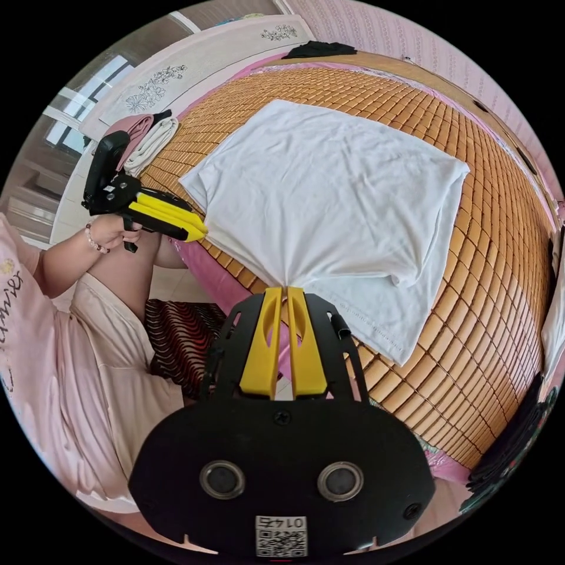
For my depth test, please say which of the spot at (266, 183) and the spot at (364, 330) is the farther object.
the spot at (266, 183)

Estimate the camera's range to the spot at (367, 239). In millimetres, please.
175 mm

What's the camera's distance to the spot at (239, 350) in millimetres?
72 mm

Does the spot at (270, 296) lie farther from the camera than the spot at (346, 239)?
nope

